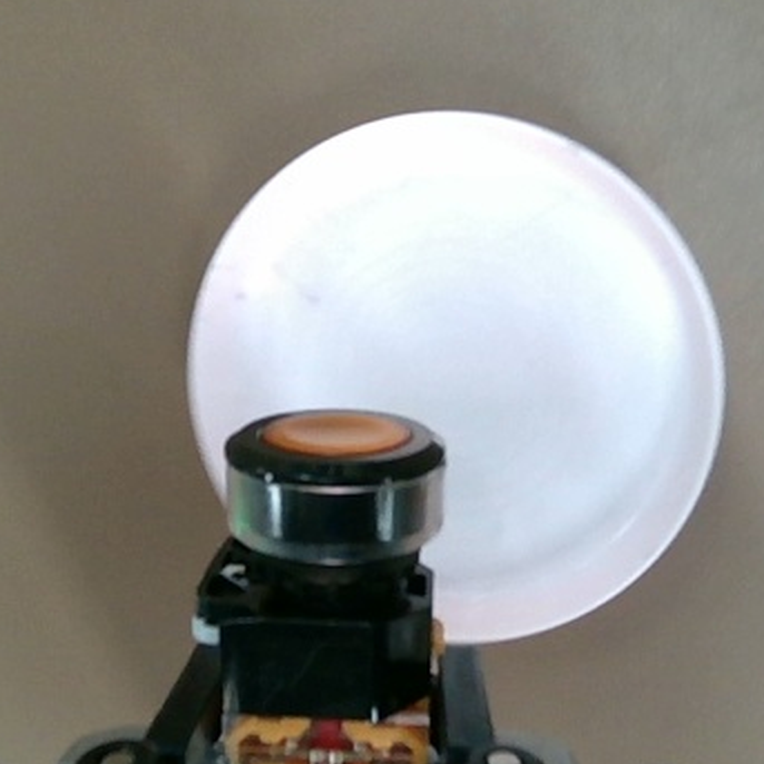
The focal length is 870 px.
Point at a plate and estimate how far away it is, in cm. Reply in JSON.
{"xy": [453, 270], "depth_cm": 30.0}
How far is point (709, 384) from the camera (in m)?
0.275
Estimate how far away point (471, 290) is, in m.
0.299
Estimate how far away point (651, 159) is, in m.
0.282
